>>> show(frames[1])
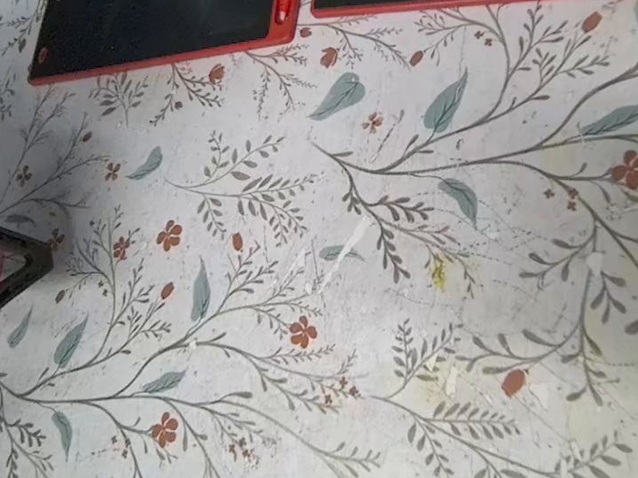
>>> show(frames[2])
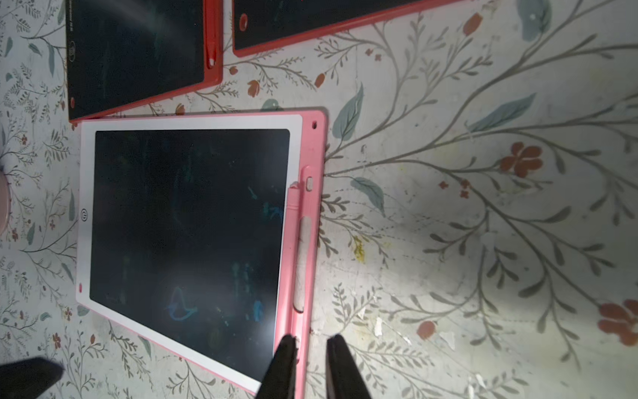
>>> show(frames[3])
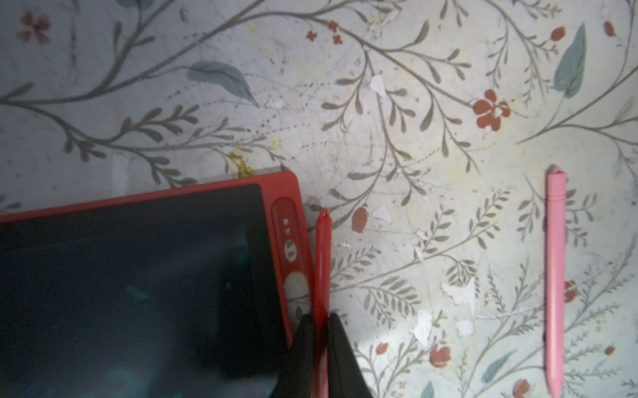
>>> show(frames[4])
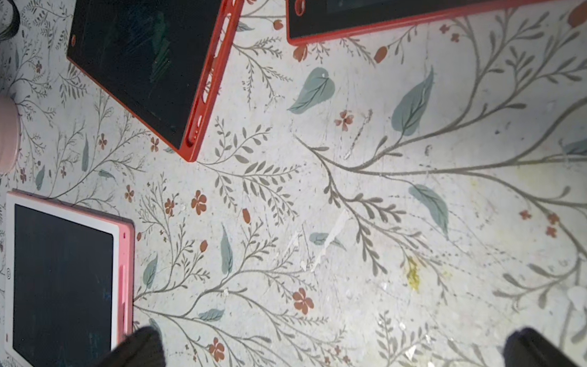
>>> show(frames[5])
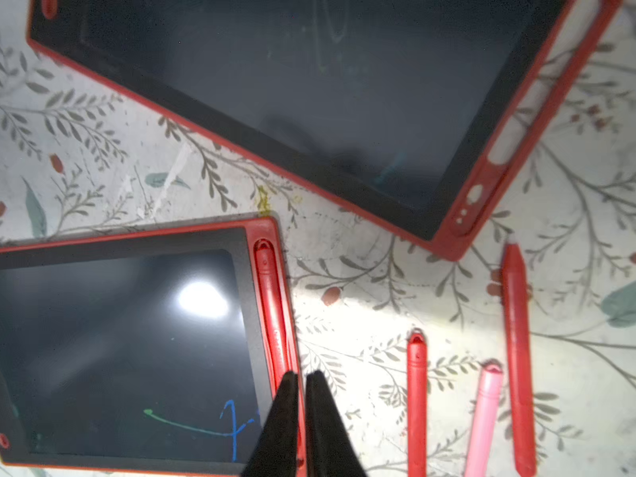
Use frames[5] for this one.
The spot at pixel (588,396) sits 13.0 cm from the camera.
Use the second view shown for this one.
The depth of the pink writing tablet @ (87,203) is 26.2 cm.
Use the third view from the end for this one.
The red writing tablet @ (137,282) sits 8.4 cm from the camera.
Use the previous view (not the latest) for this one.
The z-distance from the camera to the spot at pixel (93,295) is 36.1 cm.
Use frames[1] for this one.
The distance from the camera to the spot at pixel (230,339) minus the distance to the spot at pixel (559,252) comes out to 7.4 cm.
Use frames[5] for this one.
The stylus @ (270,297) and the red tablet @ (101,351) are 10.9 cm apart.
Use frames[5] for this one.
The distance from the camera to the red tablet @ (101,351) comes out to 15.0 cm.
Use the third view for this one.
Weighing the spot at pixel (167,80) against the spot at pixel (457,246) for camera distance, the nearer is the spot at pixel (167,80).
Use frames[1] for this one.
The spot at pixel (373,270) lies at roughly 27.7 cm from the camera.
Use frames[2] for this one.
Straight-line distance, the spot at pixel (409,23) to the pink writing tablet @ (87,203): 33.3 cm.
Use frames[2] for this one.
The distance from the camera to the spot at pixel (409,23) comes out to 14.1 cm.
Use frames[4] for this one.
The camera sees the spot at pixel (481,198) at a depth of 14.7 cm.
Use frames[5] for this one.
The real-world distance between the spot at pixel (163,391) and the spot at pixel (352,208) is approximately 14.5 cm.
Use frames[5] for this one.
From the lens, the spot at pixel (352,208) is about 12.0 cm away.
